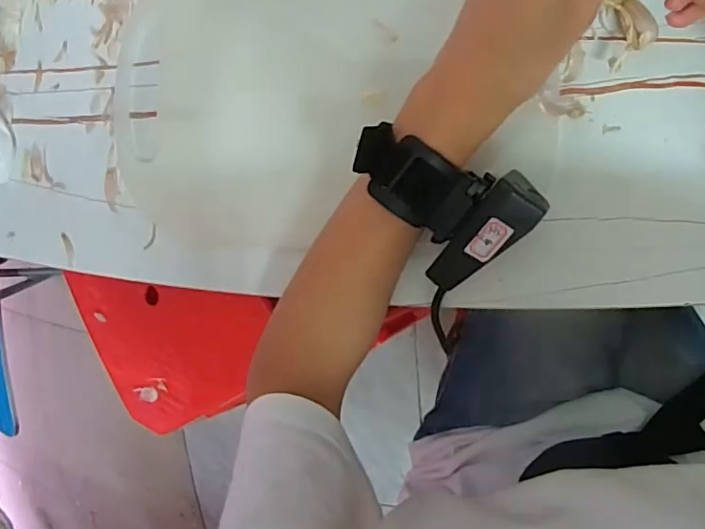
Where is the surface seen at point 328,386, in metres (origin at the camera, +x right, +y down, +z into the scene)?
(-0.017, 0.072, 0.346)

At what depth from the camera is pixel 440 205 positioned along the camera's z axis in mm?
288

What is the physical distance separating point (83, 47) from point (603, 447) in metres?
0.494

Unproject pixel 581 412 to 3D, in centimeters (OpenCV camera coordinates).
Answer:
(17.3, 12.4, 43.6)

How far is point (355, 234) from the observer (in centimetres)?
30.7

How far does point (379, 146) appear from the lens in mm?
266

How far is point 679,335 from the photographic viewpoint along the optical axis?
472mm

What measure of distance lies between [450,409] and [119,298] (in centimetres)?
45.4

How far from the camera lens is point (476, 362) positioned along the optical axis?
0.481 m

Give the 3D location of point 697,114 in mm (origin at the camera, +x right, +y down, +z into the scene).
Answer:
(193, -83, 283)

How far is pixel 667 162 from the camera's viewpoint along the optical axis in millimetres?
292

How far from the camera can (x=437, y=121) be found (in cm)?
26.4

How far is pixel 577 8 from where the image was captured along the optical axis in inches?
8.77

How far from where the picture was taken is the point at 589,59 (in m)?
0.298
